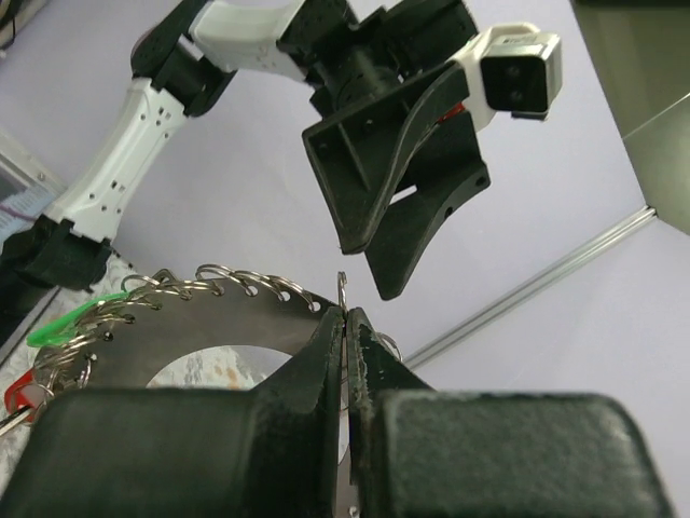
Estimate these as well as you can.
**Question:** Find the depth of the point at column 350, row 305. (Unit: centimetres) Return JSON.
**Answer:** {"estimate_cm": 99.2}

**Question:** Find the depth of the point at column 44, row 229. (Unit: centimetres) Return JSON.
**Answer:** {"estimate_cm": 46.1}

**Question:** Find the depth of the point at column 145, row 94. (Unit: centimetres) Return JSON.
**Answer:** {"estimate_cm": 48.2}

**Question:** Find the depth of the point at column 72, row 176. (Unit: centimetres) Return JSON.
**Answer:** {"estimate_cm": 74.8}

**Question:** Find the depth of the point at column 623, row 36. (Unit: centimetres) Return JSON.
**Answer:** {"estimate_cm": 217.0}

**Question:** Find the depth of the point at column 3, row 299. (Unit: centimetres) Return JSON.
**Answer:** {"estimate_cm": 48.4}

